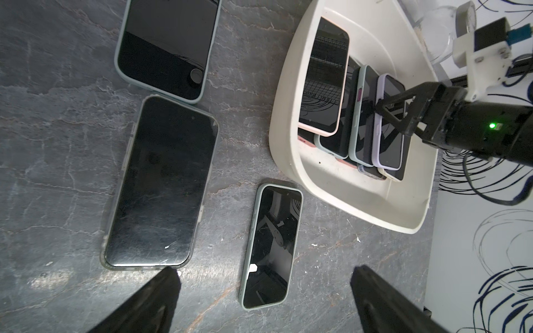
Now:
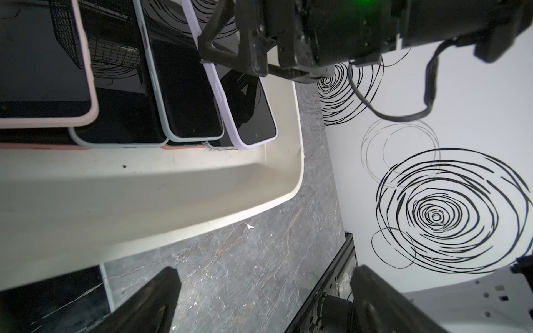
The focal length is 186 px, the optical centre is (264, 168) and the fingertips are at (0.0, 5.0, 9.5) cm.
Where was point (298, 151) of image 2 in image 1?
[424, 201]
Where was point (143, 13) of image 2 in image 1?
[364, 81]
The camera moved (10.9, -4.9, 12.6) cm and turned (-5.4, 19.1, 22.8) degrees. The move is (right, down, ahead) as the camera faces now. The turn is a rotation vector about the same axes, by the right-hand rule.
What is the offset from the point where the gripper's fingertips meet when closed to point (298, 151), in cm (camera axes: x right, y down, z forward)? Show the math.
In image 1: (424, 201)
Lens distortion: small
Without the rotation = (424, 201) rotated by (5.4, -19.1, -22.8) degrees = (336, 137)
Shift in x = 336 − 298 = 38 px
Pixels from centre = 336 − 264 = 72 px
Depth = (focal length × move right − pixels from centre × move ahead) / shift = (186 × 10.9 − 72 × 12.6) / 38 = (2027.4 − 907.2) / 38 = 1120.2 / 38 = 29.5 cm
Right of the camera ≈ 5.4 cm
Down from the camera ≈ -2.5 cm
Offset = (right, down, depth) − fingertips = (5.4, -2.5, 29.5) − (0.0, 5.0, 9.5) = (5.4, -7.5, 20.0) cm
Would closing now pinch that exact spot? no
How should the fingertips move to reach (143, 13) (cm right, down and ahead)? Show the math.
In image 1: (364, 81)
Lens distortion: small
Without the rotation = (364, 81) rotated by (5.4, -19.1, -22.8) degrees = (257, 48)
Shift in x = 257 − 143 = 114 px
Pixels from centre = 257 − 264 = -7 px
Depth = (focal length × move right − pixels from centre × move ahead) / shift = (186 × 10.9 − (-7) × 12.6) / 114 = (2027.4 − (-88.2)) / 114 = 2115.6 / 114 = 18.6 cm
Right of the camera ≈ -12.1 cm
Down from the camera ≈ -14.6 cm
Offset = (right, down, depth) − fingertips = (-12.1, -14.6, 18.6) − (0.0, 5.0, 9.5) = (-12.1, -19.6, 9.1) cm
Would closing now pinch that exact spot? no
